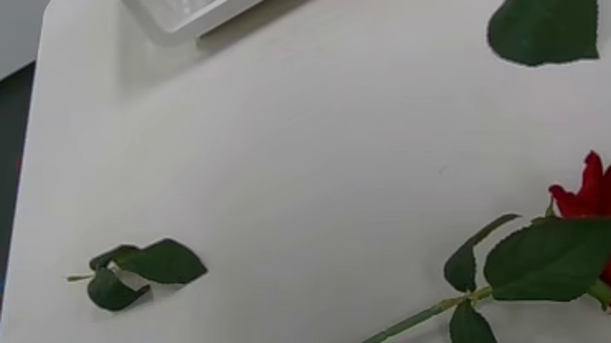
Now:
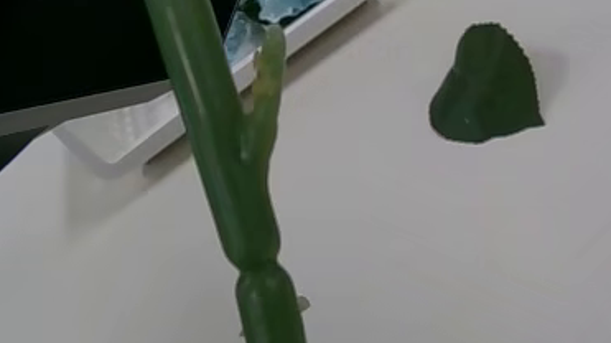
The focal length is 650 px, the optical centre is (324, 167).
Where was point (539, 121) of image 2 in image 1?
[594, 54]
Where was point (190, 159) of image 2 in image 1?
[244, 40]
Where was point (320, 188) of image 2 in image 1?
[371, 87]
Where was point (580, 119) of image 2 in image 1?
out of view
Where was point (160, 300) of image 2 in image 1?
[209, 169]
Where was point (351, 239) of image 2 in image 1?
[396, 139]
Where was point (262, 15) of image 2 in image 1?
out of view
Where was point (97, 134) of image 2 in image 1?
[157, 2]
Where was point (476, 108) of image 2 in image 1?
[535, 32]
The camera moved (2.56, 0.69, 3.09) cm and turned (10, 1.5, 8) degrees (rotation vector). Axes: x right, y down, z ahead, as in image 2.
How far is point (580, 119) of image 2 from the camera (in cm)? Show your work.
In image 1: out of view, so can't triangulate
Depth ≈ 42.1 cm
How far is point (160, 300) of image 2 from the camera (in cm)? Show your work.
In image 1: (209, 169)
Lens distortion: small
Corrected for the turn = (209, 169) rotated by (-10, -1.5, -8) degrees = (199, 301)
Shift in x = 199 − 160 = 39 px
Pixels from centre = 199 − 324 = -125 px
Depth = (focal length × move right − pixels from centre × move ahead) / shift = (650 × 2.56 − (-125) × 3.09) / 39 = (1664 − (-386.25)) / 39 = 2050.25 / 39 = 52.6 cm
